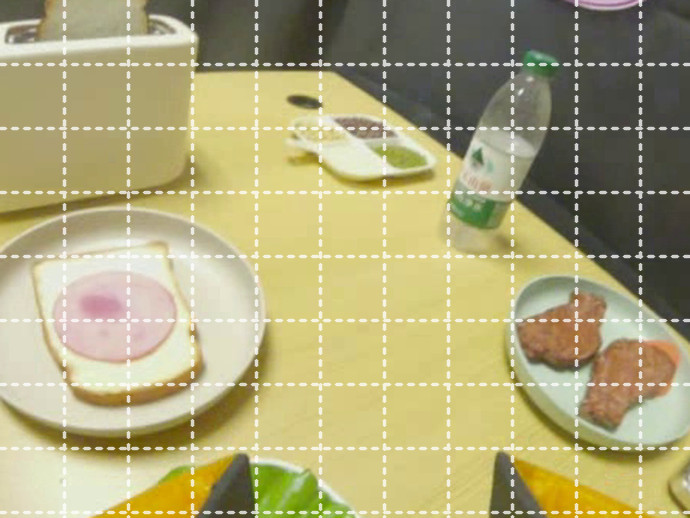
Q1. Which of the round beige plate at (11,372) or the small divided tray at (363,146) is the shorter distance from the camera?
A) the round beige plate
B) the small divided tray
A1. A

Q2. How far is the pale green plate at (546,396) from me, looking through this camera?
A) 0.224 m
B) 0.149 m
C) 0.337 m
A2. C

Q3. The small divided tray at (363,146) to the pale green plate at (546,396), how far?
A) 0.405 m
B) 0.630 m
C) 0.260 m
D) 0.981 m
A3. A

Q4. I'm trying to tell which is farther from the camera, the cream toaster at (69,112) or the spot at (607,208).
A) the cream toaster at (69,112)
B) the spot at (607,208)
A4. B

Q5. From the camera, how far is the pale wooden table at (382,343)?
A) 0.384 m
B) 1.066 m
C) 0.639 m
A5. A

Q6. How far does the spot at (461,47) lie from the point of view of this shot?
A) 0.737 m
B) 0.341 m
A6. A

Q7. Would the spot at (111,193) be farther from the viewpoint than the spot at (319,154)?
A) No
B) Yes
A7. A

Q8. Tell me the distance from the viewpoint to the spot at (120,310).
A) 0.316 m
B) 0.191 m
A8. A

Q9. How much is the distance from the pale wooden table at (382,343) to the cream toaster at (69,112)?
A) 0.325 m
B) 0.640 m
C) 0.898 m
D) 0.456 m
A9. A

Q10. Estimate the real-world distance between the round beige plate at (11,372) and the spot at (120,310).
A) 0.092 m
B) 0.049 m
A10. A

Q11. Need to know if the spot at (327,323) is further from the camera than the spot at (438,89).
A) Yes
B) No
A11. B

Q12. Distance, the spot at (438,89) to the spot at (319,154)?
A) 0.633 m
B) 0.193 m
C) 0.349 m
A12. C

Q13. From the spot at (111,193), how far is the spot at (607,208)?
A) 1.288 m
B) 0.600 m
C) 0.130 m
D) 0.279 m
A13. B

